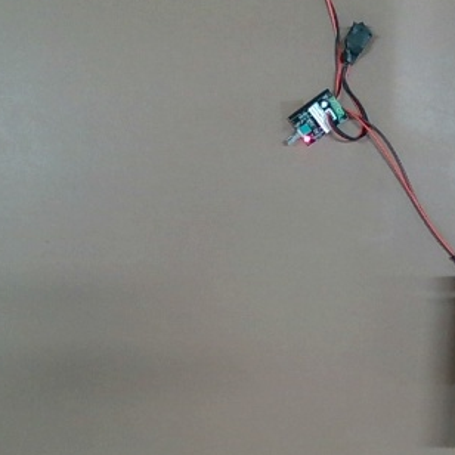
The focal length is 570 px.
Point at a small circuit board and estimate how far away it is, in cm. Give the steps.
Pixel: (322, 113)
Edges: (285, 141), (339, 102)
Apparent span = √((339 − 285)² + (141 − 102)²) = 67 px
Real span ≈ 6.6 cm
Distance = focal length × real span / apparent span = 570 × 6.6 / 67 = 56.1 cm
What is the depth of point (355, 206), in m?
0.593
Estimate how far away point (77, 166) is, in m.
0.583
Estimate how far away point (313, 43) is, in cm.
57.2
